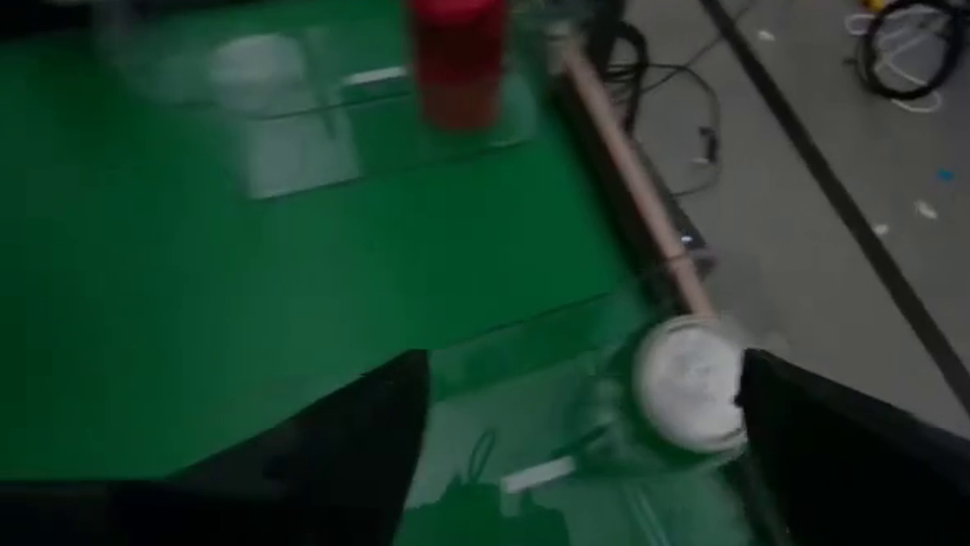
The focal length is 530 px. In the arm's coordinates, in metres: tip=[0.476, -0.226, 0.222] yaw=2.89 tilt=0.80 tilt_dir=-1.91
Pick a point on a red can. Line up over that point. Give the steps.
Red can: pixel (456, 9)
Where the gripper would land: (513, 468)
Error right in the picture ≈ -0.042 m
Error up in the picture ≈ 0.227 m
Picture right, in the arm's axes = (cos(yaw), sin(yaw)) = (cos(2.89), sin(2.89)) = (-0.969, 0.249)
Picture up, in the arm's axes = (-sin(yaw), cos(yaw)) = (-0.249, -0.969)
Move = error right × picture right + error up × picture up = -0.042 × (-0.969, 0.249) + 0.227 × (-0.249, -0.969) = (-0.016, -0.230) m
Goal = tip + move = (0.476, -0.226) + (-0.016, -0.230) = (0.460, -0.456) m
Distance to move = √((-0.016)² + (-0.230)²) = 0.231 m
Lined up already (within 0.02 m)? 0.231 ≥ 0.02, so no
